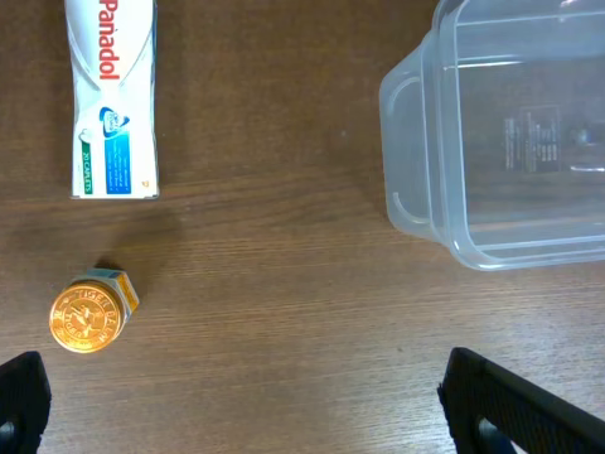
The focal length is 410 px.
Should a person facing the camera turn left to look at the container seen at (516,100)? yes
Would the right arm have the shorter reach to the container seen at (516,100), if arms stood at the photo's left and right edges? yes
